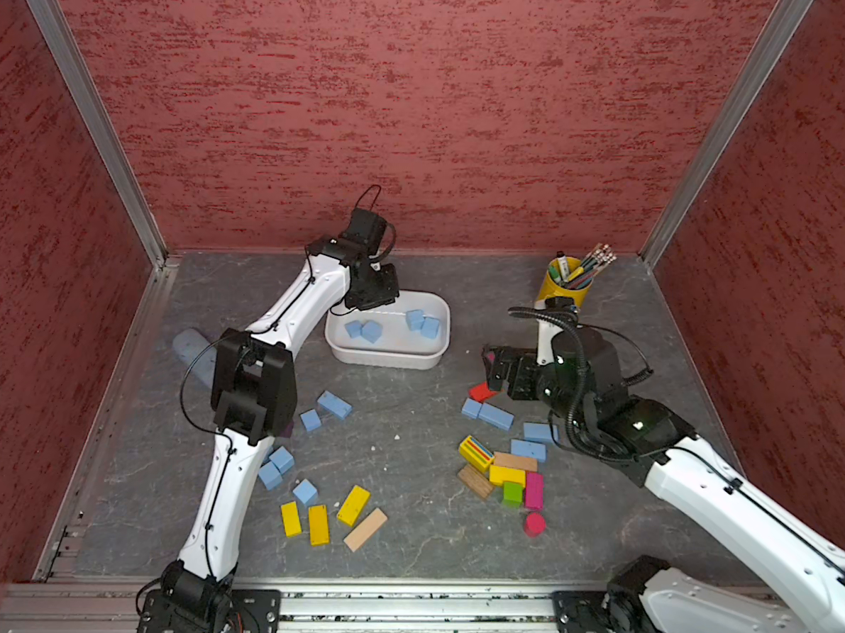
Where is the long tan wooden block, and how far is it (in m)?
(357, 536), 0.821 m
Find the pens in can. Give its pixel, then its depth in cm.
(579, 276), 101.6 cm
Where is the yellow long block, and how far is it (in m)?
(352, 507), 0.850 m
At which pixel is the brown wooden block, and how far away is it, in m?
(468, 473), 0.886 m
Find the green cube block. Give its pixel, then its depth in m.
(512, 496), 0.846 m
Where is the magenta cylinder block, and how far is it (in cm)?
(534, 524), 82.8 cm
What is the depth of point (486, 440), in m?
0.937
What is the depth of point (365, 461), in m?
0.914
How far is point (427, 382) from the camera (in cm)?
101.5
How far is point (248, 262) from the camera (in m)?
1.226
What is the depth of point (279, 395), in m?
0.609
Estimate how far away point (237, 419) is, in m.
0.639
